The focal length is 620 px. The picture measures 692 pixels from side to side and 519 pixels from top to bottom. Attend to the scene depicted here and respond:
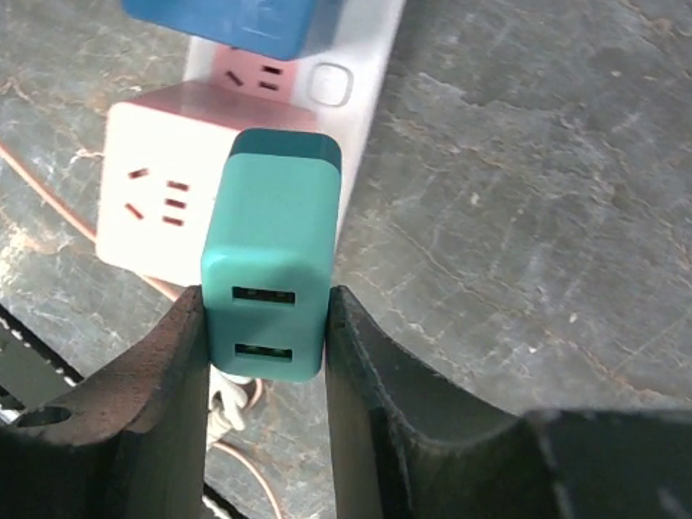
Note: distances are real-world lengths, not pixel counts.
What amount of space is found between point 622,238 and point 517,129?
0.067 m

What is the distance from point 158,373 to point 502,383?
25.3 cm

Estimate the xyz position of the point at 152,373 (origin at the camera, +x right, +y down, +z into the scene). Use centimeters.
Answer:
(-2.9, 1.7, 9.0)

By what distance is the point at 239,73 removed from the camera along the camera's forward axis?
0.790 feet

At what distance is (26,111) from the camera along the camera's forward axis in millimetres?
288

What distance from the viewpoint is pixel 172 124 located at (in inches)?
7.51

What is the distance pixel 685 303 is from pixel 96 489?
0.967 feet

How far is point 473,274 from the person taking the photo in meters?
0.296

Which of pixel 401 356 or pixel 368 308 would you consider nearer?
pixel 401 356

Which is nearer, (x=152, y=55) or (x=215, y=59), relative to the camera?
(x=215, y=59)

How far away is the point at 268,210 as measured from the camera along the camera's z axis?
4.90 inches

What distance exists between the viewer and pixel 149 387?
8.4 centimetres

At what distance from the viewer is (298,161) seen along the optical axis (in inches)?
5.36

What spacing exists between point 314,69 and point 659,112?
0.141 meters

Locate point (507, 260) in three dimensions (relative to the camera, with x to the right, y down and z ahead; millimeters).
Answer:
(73, 0, 292)

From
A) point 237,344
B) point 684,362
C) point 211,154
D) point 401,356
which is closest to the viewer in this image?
point 401,356

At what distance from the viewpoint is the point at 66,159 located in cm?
29.5

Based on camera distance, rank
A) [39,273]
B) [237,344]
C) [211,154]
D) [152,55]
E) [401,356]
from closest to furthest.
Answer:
1. [401,356]
2. [237,344]
3. [211,154]
4. [152,55]
5. [39,273]

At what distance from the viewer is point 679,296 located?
11.43 inches

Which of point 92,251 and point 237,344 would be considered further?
point 92,251

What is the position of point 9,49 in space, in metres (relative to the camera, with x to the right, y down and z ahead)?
(-0.162, -0.101, 0.276)

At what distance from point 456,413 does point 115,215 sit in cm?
16.1

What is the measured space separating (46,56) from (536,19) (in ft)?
0.720
